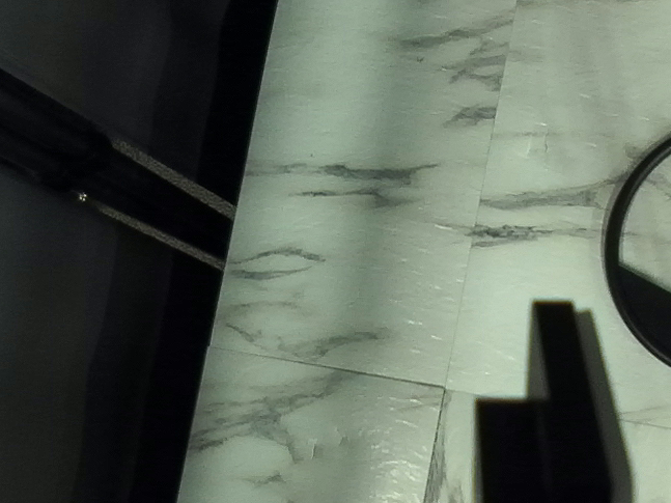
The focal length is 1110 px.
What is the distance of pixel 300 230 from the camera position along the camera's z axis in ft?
2.408

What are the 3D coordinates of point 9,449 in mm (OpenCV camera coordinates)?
(-206, 127, 740)

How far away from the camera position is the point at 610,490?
0.111m

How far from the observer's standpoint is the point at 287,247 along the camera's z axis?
2.408 feet

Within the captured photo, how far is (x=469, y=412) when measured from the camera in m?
0.679

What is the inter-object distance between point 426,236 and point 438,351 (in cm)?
7.2

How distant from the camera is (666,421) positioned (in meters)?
0.646

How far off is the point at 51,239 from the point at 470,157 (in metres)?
0.279

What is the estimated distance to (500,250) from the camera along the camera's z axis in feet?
2.281

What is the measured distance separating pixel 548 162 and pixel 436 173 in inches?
2.75

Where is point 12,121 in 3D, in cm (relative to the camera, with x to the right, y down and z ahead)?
(-18.6, -7.4, 69.5)

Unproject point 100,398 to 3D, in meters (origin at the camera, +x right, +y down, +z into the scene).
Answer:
(-0.169, 0.108, 0.838)

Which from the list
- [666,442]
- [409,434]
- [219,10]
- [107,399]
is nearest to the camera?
[666,442]

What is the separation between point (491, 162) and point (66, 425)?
34.5cm

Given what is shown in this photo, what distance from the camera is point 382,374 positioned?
69.9 centimetres

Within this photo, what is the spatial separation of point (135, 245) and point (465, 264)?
0.939ft

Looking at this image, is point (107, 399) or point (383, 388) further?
point (107, 399)

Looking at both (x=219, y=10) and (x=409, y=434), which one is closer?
(x=409, y=434)

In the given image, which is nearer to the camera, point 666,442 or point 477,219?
point 666,442

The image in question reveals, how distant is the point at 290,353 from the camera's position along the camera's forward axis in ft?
2.355

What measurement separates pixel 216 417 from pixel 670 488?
283 millimetres

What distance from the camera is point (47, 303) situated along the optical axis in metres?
0.772

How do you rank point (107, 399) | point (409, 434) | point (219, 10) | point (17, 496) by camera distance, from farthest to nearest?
point (219, 10) → point (107, 399) → point (17, 496) → point (409, 434)
